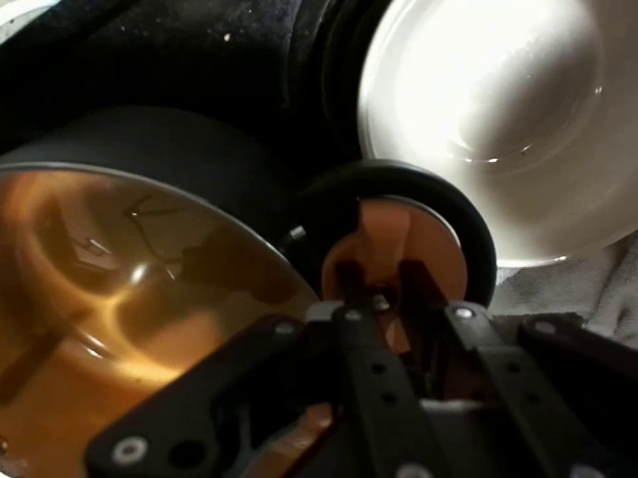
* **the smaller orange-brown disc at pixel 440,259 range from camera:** 165 millimetres
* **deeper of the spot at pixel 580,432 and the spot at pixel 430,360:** the spot at pixel 430,360
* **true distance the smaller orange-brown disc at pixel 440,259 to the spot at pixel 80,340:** 236 millimetres
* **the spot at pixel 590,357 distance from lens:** 112 millimetres
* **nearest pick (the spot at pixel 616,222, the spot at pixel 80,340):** the spot at pixel 616,222
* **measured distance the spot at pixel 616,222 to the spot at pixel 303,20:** 198 millimetres
